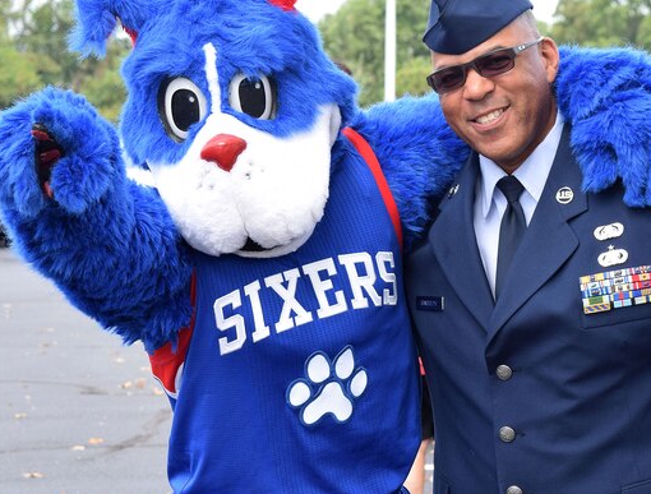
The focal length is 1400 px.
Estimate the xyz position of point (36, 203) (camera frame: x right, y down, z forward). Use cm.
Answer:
(-53, -8, 259)

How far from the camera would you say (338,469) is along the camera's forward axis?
2.94 meters

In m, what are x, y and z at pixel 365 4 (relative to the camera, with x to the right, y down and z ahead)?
(2.04, -12.28, 71.44)

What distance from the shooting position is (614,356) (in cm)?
269

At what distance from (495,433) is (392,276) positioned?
434mm

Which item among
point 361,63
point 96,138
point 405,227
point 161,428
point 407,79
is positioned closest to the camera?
point 96,138

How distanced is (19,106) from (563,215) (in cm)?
107

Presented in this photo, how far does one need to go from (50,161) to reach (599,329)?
3.57ft

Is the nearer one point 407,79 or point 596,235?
point 596,235

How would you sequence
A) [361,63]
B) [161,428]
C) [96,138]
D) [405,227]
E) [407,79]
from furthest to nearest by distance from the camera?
[361,63] > [407,79] > [161,428] > [405,227] > [96,138]

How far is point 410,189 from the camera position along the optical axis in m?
3.10

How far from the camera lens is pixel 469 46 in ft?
9.29

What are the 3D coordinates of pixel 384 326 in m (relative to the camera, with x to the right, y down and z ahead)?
(0.13, 0.17, 2.98)

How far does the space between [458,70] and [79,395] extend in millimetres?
7577

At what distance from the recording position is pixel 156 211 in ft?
9.20

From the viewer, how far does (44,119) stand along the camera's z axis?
2588 mm

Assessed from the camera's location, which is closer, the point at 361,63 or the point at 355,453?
the point at 355,453

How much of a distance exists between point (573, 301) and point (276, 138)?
2.24 feet

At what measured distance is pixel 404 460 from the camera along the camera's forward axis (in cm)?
304

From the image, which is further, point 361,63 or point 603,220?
point 361,63

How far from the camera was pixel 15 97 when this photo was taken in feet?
9.04

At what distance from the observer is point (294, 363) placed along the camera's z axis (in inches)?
114

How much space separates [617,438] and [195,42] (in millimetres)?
1158
